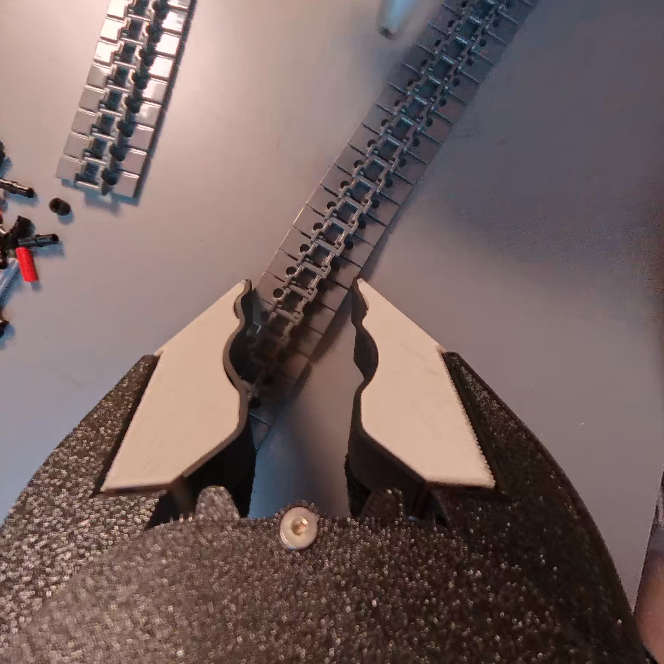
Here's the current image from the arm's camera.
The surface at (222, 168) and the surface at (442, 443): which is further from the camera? The surface at (222, 168).
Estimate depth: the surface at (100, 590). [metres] 0.044m.
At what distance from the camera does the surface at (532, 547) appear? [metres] 0.058m.
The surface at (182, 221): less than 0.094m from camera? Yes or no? No.
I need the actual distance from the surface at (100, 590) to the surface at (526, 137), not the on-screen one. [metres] 0.218m.
